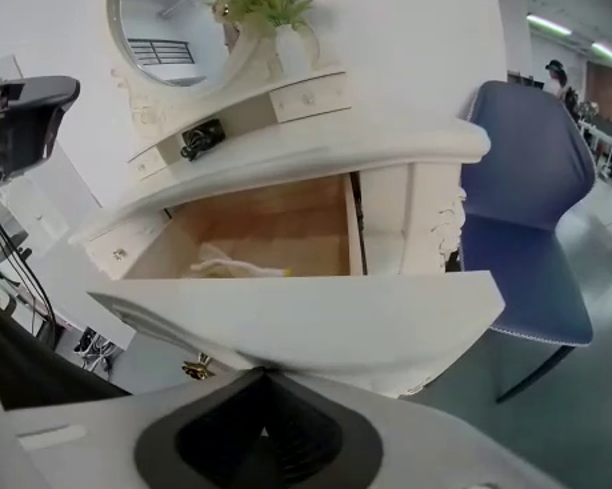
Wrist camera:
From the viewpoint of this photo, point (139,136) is 22.0 inches away.
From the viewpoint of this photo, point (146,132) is 21.7 inches away.
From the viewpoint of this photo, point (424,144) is 7.8 inches away.
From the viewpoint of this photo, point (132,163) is 20.3 inches away.
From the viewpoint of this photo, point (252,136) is 16.6 inches away.
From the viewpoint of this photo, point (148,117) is 20.6 inches away.
